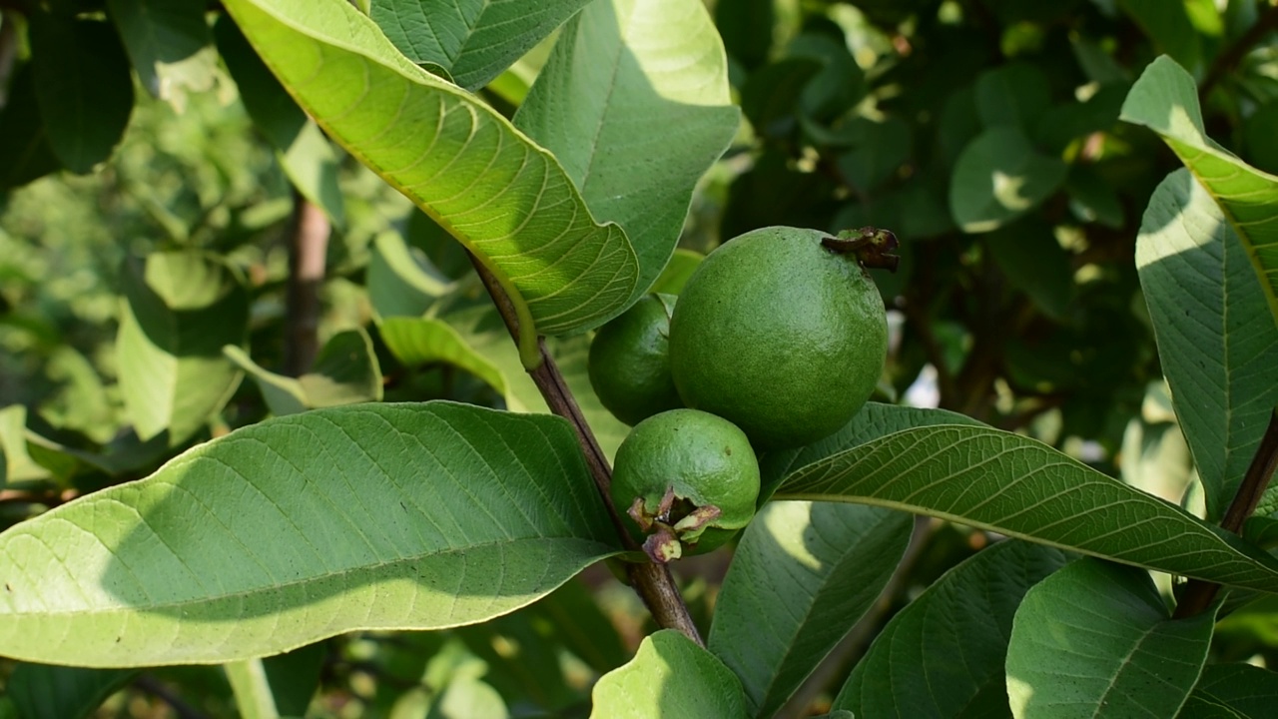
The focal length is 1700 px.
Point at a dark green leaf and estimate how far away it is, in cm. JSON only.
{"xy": [950, 640], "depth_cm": 42.7}
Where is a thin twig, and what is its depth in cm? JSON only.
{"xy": [601, 473], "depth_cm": 40.5}
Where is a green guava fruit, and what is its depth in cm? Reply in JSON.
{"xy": [783, 335], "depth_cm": 38.2}
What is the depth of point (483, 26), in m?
0.40
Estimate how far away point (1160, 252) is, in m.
0.43
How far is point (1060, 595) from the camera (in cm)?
39.2
